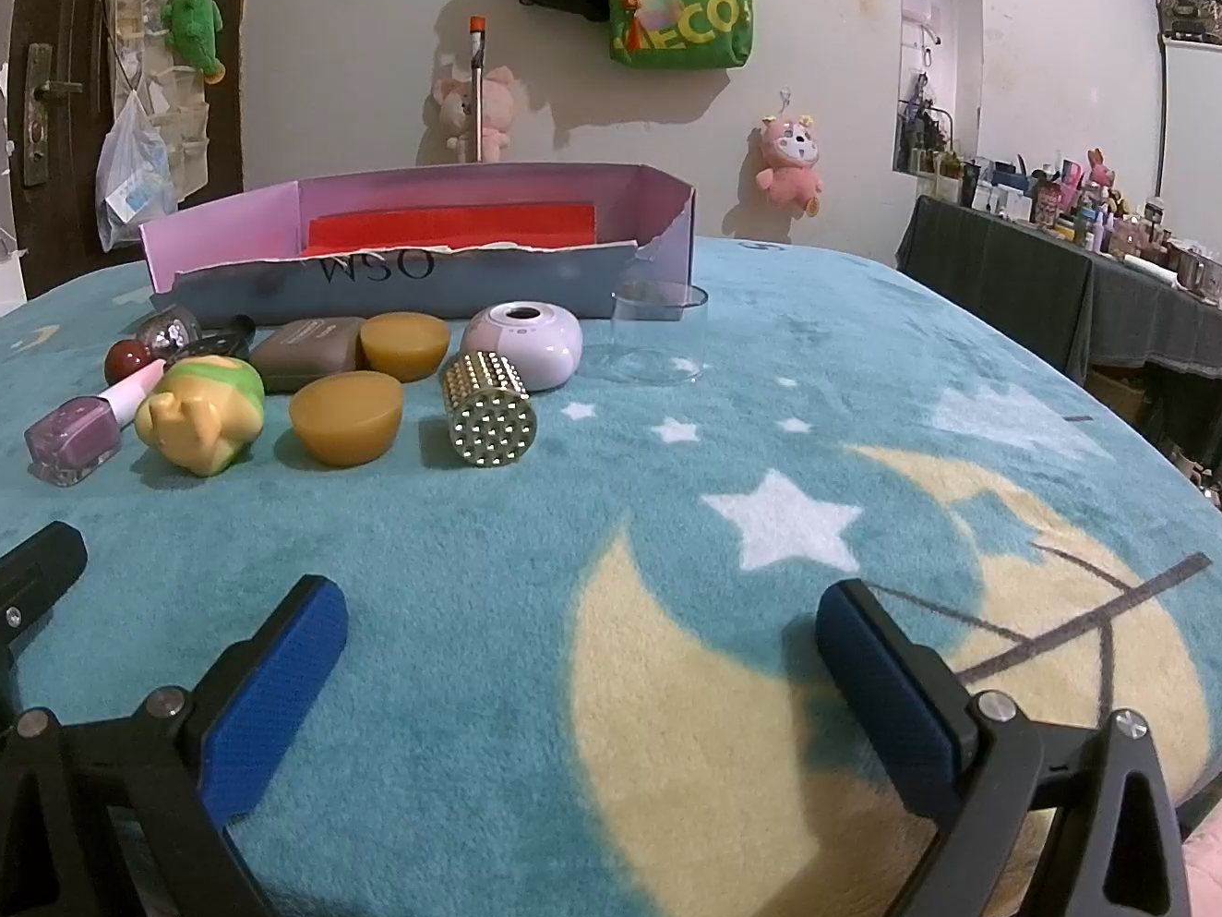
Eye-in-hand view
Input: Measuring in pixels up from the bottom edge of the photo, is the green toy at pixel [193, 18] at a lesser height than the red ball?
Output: no
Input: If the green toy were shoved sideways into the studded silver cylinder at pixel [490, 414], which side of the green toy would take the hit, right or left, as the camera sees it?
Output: right
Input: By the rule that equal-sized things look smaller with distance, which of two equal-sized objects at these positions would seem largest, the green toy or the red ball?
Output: the red ball
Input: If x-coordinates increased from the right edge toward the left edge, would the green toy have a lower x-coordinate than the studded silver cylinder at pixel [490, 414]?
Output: no
